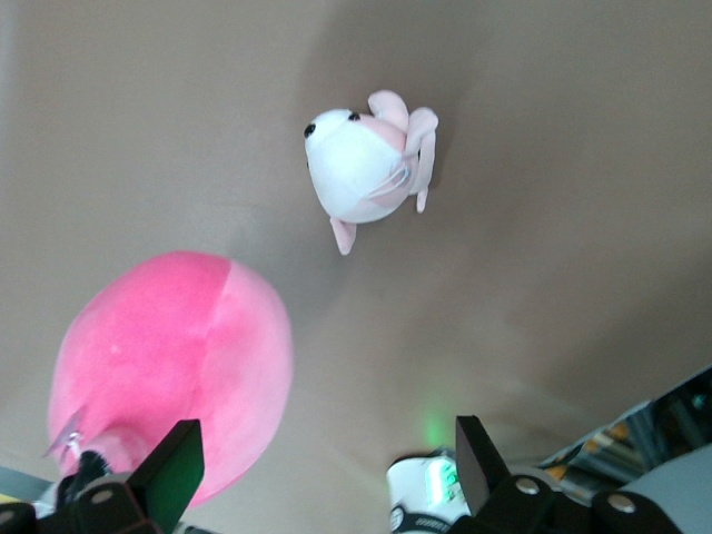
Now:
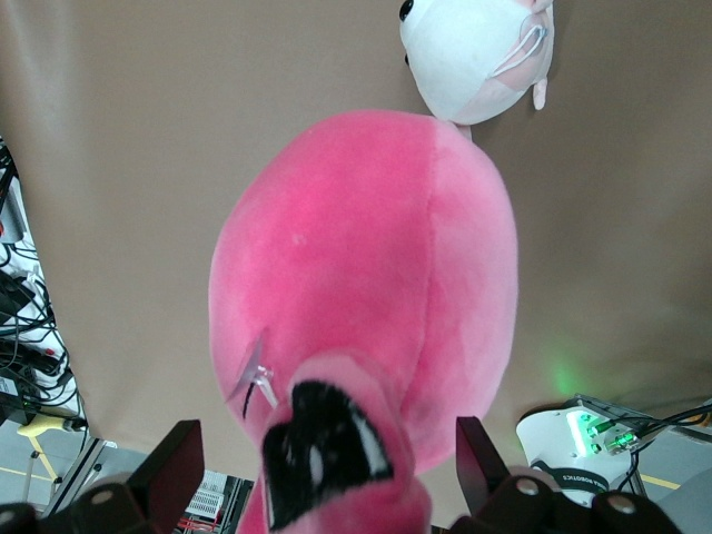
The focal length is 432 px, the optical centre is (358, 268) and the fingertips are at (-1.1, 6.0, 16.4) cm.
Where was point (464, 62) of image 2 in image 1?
[346, 183]
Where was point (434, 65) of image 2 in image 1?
[324, 178]
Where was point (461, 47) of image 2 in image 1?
[344, 171]
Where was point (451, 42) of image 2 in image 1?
[337, 166]
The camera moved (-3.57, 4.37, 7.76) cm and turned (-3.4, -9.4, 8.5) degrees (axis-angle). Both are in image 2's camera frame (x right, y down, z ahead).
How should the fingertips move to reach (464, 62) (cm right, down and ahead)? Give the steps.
Same point in image 1: (346, 183)
Lens distortion: small
Corrected for the turn = (346, 183) rotated by (3.4, 9.4, -8.5) degrees = (403, 153)
Disparity in y = 153 - 62 = 91 px
Pixels from centre = 153 - 268 = -115 px
Depth = (focal length * move down - pixels from centre * move ahead) / disparity = (432 * 4.37 - (-115) * 7.76) / 91 = (1887.84 - (-892.4)) / 91 = 2780.24 / 91 = 30.6 cm
Right of the camera ~ 7.5 cm
Down from the camera ~ -14.7 cm
Offset = (right, down, depth) - fingertips = (7.5, -14.7, 30.6) - (-1.1, 6.0, 16.4) = (8.6, -20.7, 14.2) cm
Would closing now pinch that exact spot? no
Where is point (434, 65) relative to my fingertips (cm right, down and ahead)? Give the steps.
Same point in image 1: (324, 178)
Lens distortion: small
Corrected for the turn = (324, 178) rotated by (3.4, 9.4, -8.5) degrees = (380, 152)
Disparity in y = 152 - 65 = 87 px
Pixels from centre = 152 - 268 = -116 px
Depth = (focal length * move down - pixels from centre * move ahead) / disparity = (432 * 4.37 - (-116) * 7.76) / 87 = (1887.84 - (-900.16)) / 87 = 2788 / 87 = 32.0 cm
Right of the camera ~ 5.7 cm
Down from the camera ~ -15.3 cm
Offset = (right, down, depth) - fingertips = (5.7, -15.3, 32.0) - (-1.1, 6.0, 16.4) = (6.8, -21.3, 15.6) cm
Would closing now pinch that exact spot? no
